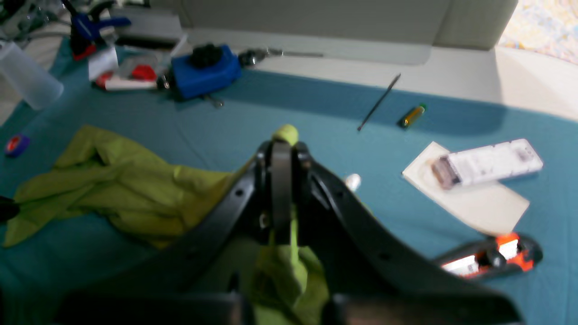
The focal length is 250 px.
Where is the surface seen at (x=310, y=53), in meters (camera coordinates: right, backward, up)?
(0.044, -0.516, 0.230)

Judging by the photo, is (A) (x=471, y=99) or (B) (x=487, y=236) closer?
(B) (x=487, y=236)

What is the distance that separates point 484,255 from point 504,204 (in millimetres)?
87

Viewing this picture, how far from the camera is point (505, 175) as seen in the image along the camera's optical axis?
0.326m

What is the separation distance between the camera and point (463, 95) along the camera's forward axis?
1.385 ft

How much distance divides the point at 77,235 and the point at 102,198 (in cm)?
6.5

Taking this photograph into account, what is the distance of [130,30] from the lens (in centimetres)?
61.9

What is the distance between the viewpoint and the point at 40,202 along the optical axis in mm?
375

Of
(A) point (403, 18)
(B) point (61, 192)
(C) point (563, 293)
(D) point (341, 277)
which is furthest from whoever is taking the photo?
(A) point (403, 18)

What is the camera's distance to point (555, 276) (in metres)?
0.277

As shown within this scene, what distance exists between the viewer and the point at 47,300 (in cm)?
31.7

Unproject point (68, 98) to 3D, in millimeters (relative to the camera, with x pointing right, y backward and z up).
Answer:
(-482, -534, 142)

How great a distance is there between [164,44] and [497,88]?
69.8 cm

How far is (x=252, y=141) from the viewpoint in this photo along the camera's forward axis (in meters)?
0.415

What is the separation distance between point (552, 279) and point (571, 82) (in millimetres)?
354

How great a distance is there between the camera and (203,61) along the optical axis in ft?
1.497

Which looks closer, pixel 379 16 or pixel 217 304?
pixel 217 304

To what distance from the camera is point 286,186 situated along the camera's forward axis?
0.318 ft

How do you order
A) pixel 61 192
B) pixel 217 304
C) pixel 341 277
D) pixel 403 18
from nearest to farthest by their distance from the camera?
1. pixel 217 304
2. pixel 341 277
3. pixel 61 192
4. pixel 403 18

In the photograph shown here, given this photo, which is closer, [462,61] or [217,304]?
[217,304]

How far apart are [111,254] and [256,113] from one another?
30.7 centimetres

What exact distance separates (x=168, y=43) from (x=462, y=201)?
0.674 metres

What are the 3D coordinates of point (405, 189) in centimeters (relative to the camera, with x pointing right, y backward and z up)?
(16.3, -34.7, -3.8)
